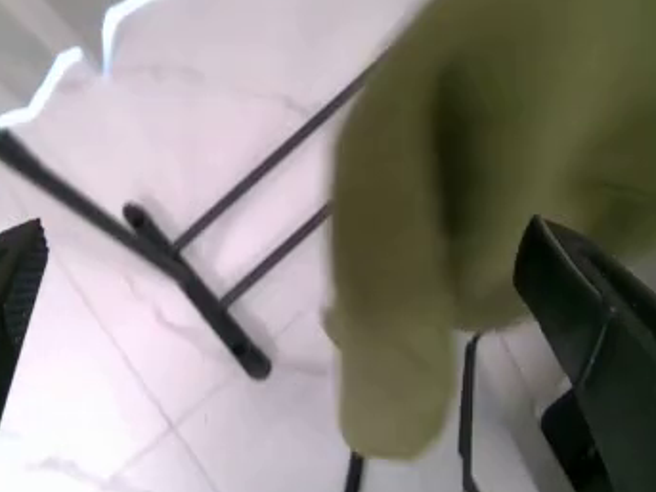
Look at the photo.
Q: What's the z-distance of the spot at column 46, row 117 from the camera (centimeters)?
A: 123.3
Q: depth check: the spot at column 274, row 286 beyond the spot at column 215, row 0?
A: No
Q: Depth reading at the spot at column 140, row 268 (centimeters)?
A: 108.1
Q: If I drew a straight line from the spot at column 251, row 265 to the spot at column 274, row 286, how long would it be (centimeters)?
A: 5.5
